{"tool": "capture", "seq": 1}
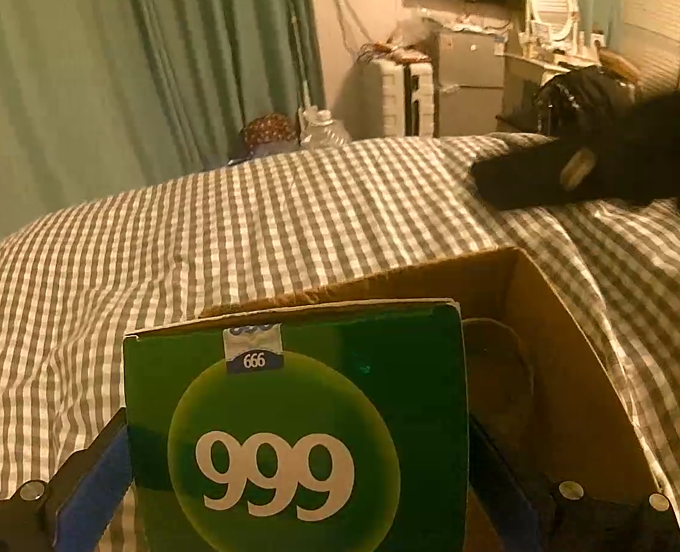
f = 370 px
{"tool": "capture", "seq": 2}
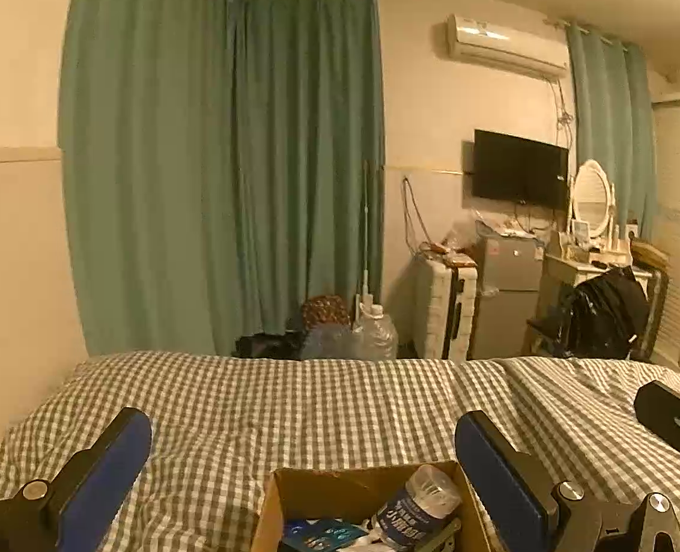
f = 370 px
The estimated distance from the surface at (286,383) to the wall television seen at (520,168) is 225 cm.
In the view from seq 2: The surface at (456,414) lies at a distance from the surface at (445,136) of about 208 cm.
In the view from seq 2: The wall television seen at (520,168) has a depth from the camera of 223 cm.
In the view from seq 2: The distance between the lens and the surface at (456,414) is 60 cm.
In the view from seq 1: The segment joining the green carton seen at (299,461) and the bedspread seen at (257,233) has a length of 38 cm.
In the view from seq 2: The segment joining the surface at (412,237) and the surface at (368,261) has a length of 33 cm.
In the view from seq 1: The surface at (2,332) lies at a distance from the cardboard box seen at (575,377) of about 55 cm.
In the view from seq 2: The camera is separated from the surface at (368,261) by 239 cm.
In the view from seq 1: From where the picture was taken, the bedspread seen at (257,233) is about 44 cm away.
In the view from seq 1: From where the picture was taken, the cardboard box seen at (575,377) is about 17 cm away.
